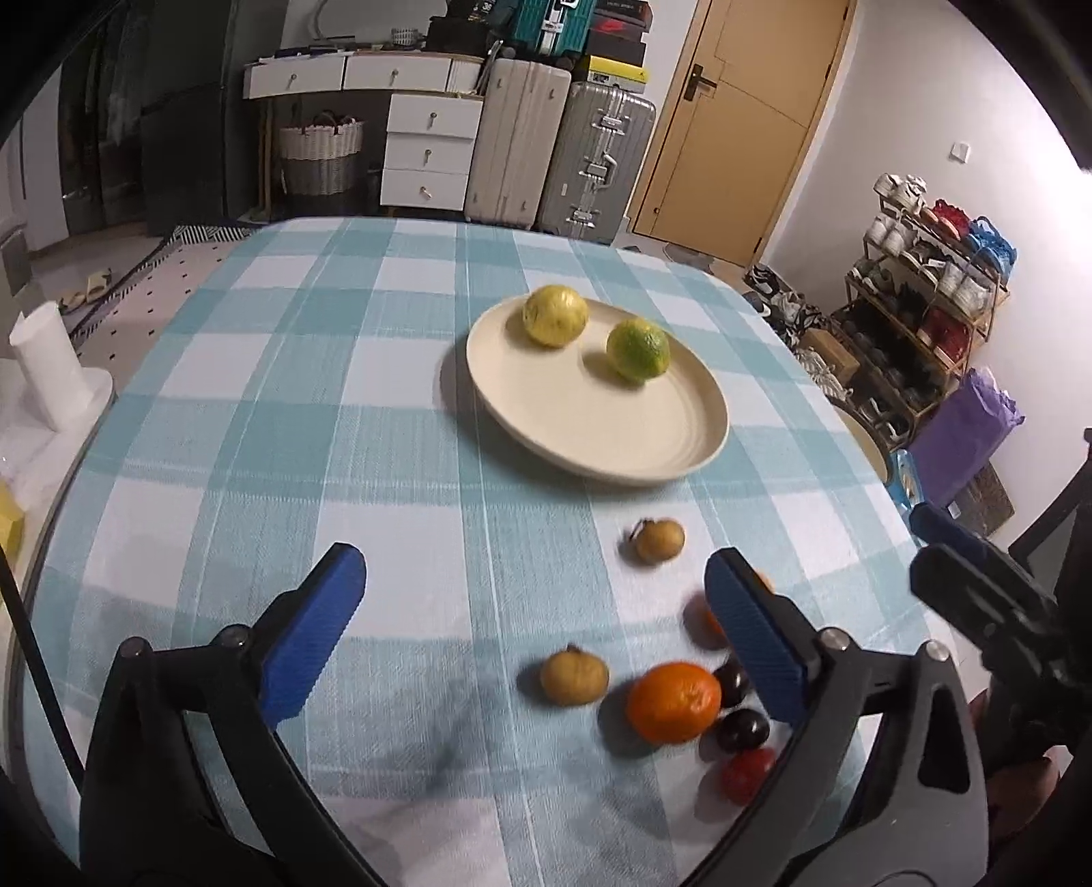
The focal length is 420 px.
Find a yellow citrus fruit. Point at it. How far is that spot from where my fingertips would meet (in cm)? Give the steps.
Where the fingertips would meet: at (534, 537), depth ~ 13.1 cm
Yellow citrus fruit: at (555, 312), depth ~ 30.4 cm
Ahead = object depth - fingertip depth = 30.4 - 13.1 = 17.3 cm
Right of the fingertips ~ 1.5 cm
Down from the fingertips ~ -12.0 cm
Straight-line distance = sqrt(ahead**2 + right**2 + down**2) = sqrt(17.3**2 + 1.5**2 + (-12.0)**2) = 21.1 cm
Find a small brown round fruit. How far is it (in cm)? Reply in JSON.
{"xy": [574, 675], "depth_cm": 14.8}
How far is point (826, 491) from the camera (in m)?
0.30
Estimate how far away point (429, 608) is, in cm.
17.8
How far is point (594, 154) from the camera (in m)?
1.35
